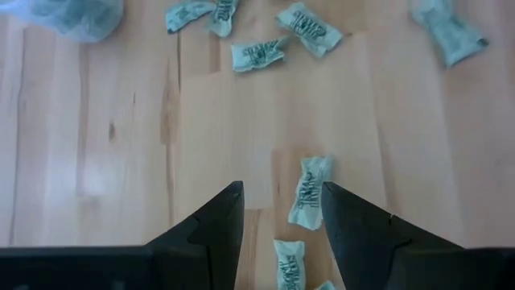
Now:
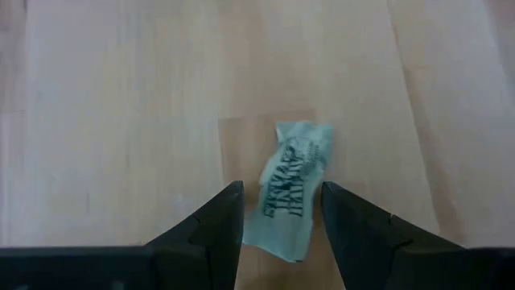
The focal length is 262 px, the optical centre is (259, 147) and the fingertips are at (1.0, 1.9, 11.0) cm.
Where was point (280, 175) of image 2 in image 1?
[304, 187]
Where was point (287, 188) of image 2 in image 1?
[309, 193]
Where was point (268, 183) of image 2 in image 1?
[299, 192]
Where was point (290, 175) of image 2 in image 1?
[309, 187]
